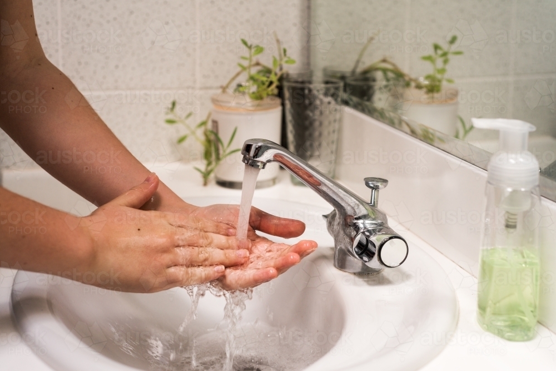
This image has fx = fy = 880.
Query: the depth at the chrome faucet at (346, 216)?
A: 20.9cm
B: 11.0cm
C: 39.6cm
D: 75.1cm
Result: D
Query: Of the point at (546, 318) and the glass cup at (313, 120), which is a longer way from the camera?
A: the glass cup at (313, 120)
B: the point at (546, 318)
Result: A
Query: I need to know which is nearer the camera, the small planter at (247, 129) or the soap dispenser pump at (510, 235).
A: the soap dispenser pump
B: the small planter
Result: A
Query: Guess how far the point at (548, 41) is from the lens.
A: 38.4cm
B: 69.2cm
Result: B
Query: Along the viewing direction, how far away is the point at (146, 286)?
A: 67.7cm
B: 113.0cm
C: 40.5cm
Result: A
